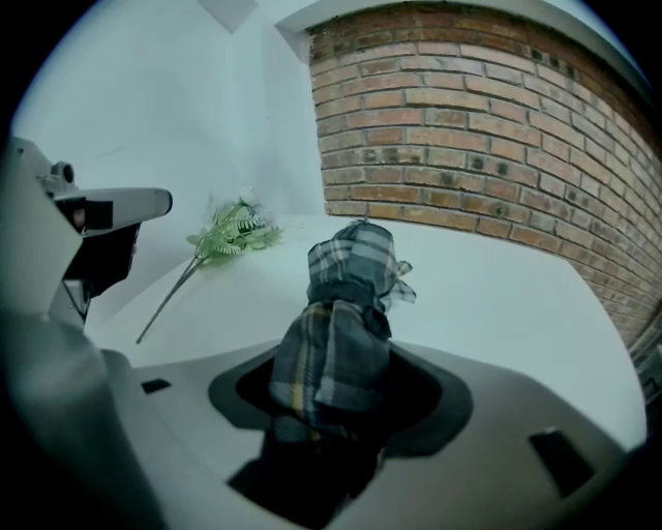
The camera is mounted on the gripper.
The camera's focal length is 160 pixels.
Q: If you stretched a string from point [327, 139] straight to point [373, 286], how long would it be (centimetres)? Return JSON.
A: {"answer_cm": 56.5}
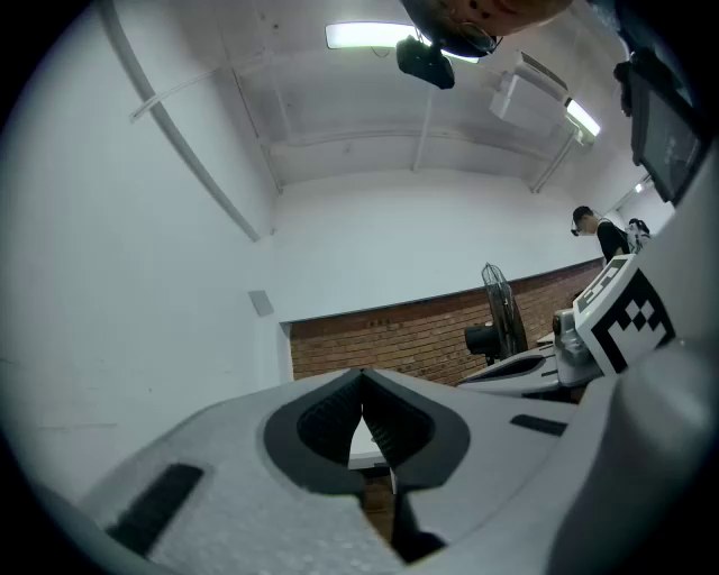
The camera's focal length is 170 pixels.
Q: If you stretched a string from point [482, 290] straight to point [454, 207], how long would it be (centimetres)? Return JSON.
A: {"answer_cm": 98.0}
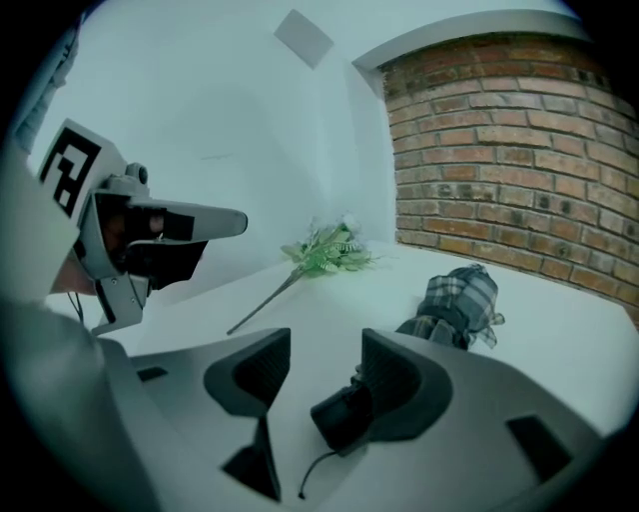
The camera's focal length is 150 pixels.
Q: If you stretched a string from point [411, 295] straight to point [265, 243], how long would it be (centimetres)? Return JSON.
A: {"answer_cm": 40.3}
